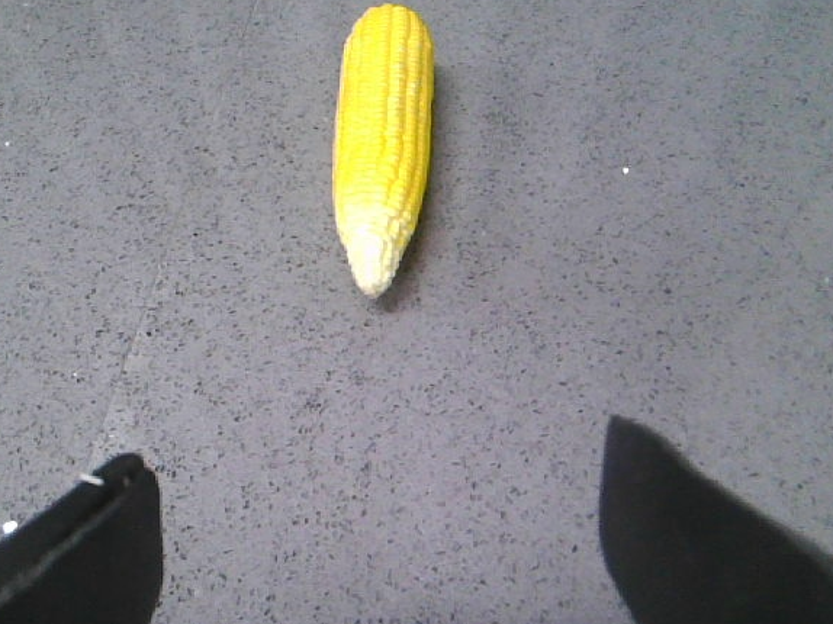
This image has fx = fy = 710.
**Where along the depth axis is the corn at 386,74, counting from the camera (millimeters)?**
354 millimeters

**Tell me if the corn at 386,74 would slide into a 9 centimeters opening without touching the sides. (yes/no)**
yes

